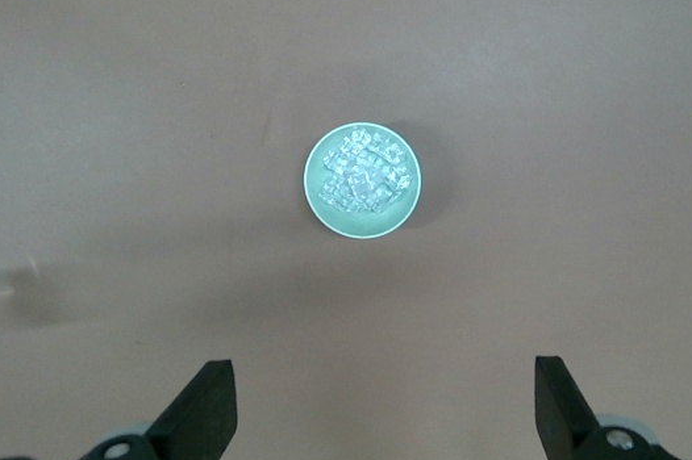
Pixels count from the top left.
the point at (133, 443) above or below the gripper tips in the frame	below
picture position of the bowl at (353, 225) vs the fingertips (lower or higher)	higher
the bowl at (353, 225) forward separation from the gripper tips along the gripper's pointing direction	44.0 cm
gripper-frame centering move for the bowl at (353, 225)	left by 6.3 cm; down by 4.3 cm
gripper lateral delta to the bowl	left by 6.3 cm
